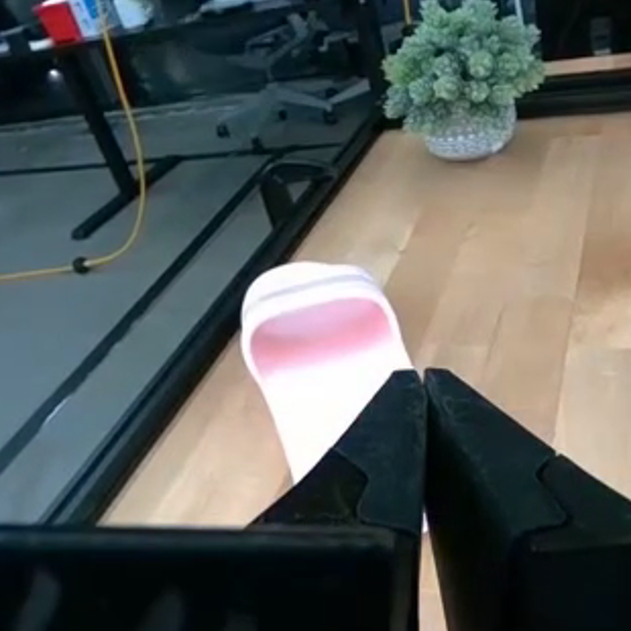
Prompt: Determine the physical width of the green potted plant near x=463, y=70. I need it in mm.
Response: 114 mm

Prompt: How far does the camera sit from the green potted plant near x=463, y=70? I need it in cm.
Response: 57.6 cm

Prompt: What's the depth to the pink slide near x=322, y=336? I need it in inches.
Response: 16.9 in

